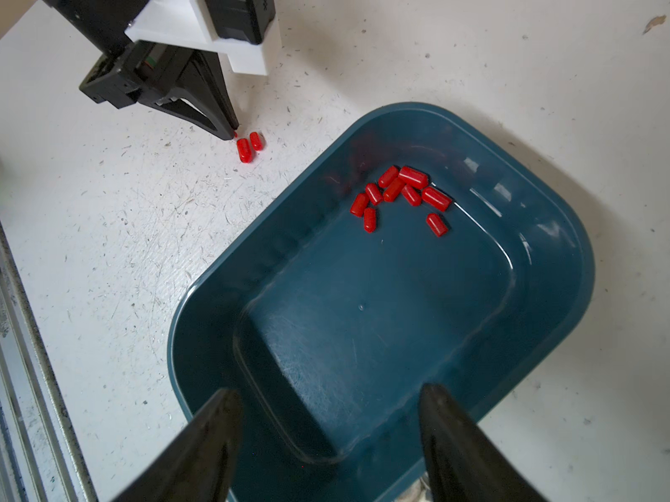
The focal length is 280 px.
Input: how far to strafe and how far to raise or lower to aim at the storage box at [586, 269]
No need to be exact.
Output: right 14 centimetres and up 1 centimetre
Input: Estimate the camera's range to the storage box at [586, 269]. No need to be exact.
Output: about 15 centimetres
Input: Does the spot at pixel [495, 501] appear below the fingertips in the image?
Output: yes
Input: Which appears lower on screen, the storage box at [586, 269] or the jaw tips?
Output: the jaw tips
